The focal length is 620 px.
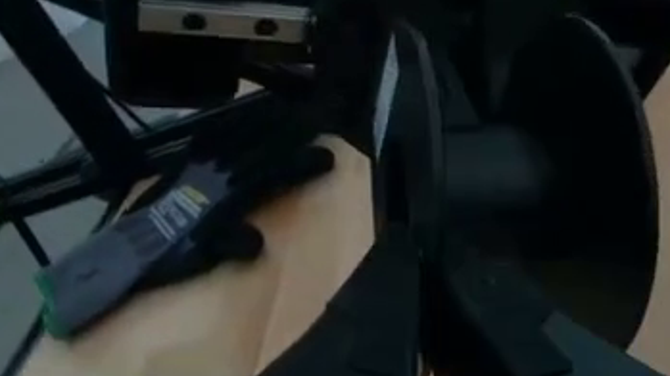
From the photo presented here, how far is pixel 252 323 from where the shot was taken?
1.286 feet

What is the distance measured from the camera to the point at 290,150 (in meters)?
0.499

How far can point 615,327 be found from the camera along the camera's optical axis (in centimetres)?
12.4

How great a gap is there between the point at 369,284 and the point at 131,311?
0.411 meters

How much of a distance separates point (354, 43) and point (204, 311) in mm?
292

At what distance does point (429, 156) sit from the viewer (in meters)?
0.104

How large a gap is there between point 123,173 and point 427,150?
1.834ft

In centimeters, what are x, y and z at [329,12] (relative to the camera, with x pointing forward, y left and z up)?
(16.9, 0.2, 4.8)

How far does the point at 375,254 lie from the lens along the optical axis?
9.3 cm

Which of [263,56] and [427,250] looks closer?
[427,250]

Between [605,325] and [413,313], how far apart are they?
0.233 ft

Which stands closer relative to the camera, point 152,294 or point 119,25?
point 119,25

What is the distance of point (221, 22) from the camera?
6.92 inches

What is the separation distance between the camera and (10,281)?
2524mm

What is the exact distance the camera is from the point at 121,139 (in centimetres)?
60.4

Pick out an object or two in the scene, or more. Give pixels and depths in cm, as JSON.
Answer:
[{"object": "disc", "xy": [521, 175], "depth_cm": 14.0}]

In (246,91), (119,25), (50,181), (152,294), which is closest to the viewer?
(119,25)

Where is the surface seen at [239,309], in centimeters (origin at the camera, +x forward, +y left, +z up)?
(40.9, 6.1, -7.8)
